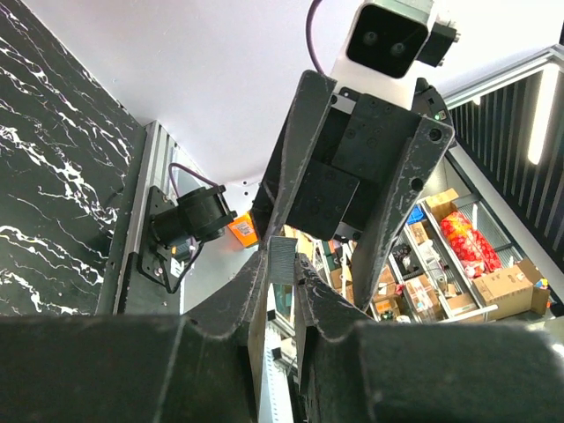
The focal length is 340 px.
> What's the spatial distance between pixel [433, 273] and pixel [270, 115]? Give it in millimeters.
3225 mm
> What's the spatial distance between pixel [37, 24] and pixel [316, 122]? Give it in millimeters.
594 mm
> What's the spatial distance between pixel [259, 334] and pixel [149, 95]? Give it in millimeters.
776 mm
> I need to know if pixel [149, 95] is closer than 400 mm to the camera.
No
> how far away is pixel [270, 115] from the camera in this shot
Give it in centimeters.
85.5 cm
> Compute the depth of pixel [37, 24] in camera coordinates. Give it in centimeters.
54.7 cm
